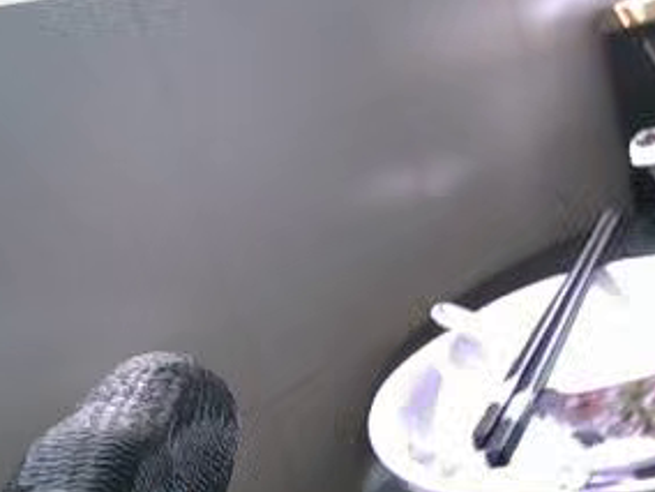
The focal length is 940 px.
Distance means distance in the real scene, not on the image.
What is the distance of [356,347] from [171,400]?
1.760 feet

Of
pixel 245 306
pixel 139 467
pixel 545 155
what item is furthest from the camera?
pixel 545 155

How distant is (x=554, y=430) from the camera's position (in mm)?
324

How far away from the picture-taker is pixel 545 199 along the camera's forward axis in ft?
2.72

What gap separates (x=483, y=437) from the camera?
0.913ft

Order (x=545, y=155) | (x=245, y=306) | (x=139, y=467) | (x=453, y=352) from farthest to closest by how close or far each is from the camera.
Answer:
(x=545, y=155), (x=245, y=306), (x=453, y=352), (x=139, y=467)

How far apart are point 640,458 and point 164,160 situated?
12.04 inches

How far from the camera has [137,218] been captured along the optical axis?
50.4cm

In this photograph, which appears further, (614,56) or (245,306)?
(614,56)

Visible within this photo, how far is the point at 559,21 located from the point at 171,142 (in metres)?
0.48

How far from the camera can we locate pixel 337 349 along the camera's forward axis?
0.60 m

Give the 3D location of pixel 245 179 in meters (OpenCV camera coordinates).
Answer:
(-0.048, -0.039, 0.564)

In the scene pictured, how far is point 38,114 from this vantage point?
0.47 meters

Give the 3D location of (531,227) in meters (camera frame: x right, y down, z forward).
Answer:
(0.178, -0.016, 0.811)

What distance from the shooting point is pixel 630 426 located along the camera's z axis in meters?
0.31

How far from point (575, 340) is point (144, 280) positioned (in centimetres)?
22.8

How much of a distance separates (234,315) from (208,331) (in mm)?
21

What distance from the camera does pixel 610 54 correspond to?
93.1 cm

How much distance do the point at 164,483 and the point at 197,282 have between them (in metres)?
0.45

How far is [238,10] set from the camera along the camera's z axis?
575 millimetres

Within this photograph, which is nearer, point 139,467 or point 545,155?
point 139,467

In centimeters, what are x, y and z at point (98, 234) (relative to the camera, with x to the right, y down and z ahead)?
(-11.5, -0.5, 48.6)

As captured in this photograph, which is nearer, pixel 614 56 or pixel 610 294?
pixel 610 294
